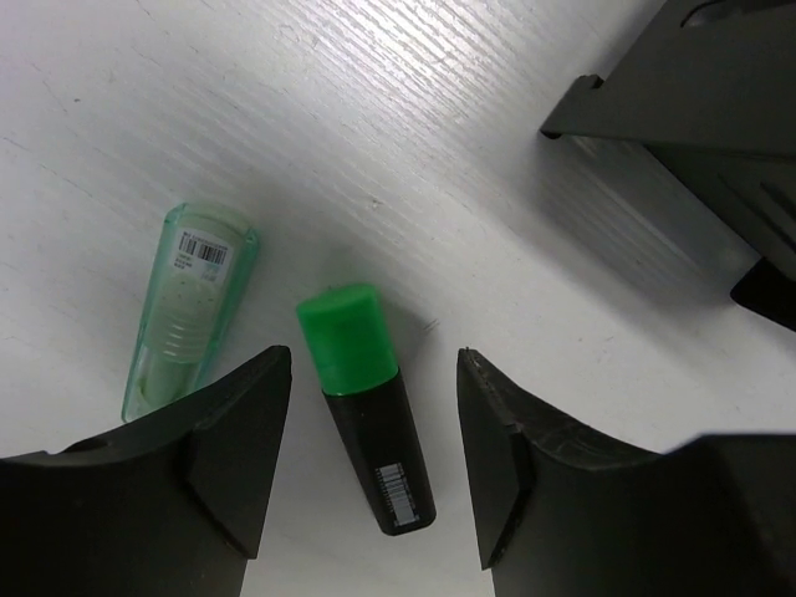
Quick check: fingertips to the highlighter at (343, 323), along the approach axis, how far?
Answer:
1.0 centimeters
